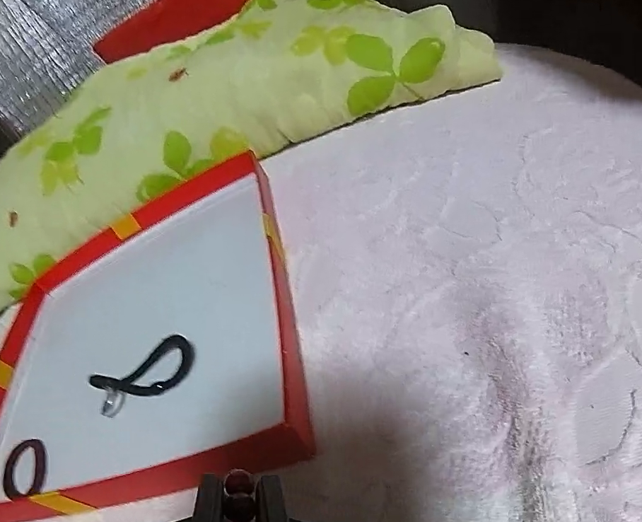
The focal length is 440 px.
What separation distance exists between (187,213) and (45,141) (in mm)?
281

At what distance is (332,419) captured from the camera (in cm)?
18.3

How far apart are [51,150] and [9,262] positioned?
14.5 centimetres

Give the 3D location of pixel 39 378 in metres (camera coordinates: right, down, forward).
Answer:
(-0.228, 0.086, 0.290)

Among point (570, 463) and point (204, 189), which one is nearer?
point (570, 463)

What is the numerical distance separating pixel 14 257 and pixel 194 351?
33.8cm

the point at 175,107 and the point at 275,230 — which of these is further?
the point at 175,107

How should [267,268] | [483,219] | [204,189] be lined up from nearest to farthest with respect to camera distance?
1. [483,219]
2. [267,268]
3. [204,189]

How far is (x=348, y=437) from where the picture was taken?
0.569ft

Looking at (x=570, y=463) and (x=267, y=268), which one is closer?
(x=570, y=463)

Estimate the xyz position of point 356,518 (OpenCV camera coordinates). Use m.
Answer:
(0.017, 0.095, 0.143)

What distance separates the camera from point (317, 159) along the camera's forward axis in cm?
37.4

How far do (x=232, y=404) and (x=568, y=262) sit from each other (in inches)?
7.50

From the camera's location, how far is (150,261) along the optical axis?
340 millimetres

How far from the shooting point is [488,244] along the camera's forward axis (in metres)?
0.233

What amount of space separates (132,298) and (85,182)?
7.20 inches

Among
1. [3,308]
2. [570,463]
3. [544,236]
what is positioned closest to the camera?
[570,463]

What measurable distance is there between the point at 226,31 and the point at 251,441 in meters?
0.450

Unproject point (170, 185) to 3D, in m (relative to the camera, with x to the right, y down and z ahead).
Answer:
(-0.141, -0.078, 0.402)

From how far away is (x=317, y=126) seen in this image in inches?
15.73

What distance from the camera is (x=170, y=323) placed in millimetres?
267

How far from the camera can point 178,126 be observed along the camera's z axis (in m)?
0.391

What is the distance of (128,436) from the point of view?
20.8 centimetres
